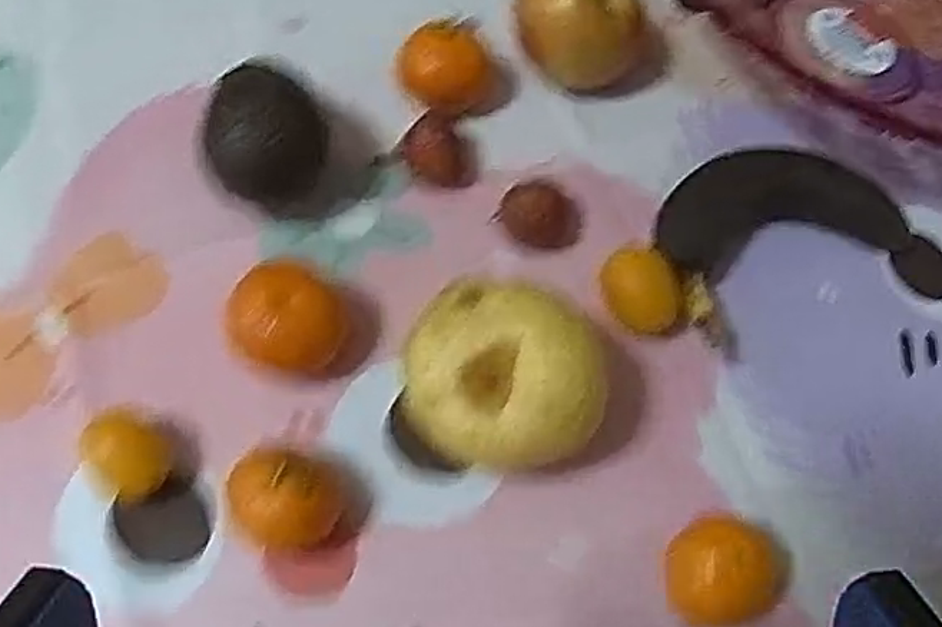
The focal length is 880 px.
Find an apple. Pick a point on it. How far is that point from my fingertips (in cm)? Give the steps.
Where the fingertips would meet: at (452, 558), depth ≈ 13.1 cm
Apple: at (503, 370), depth ≈ 29.6 cm
Forward = object depth - fingertip depth = 29.6 - 13.1 = 16.5 cm
Right of the fingertips ≈ 1.7 cm
Down from the fingertips ≈ -2.1 cm
Total distance = √(forward² + right² + down²) = √(16.5² + 1.7² + (-2.1)²) = 16.7 cm
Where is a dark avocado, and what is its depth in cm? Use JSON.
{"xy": [264, 136], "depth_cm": 33.9}
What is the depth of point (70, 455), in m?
0.324
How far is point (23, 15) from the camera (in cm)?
44.1
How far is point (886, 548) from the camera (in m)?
0.321
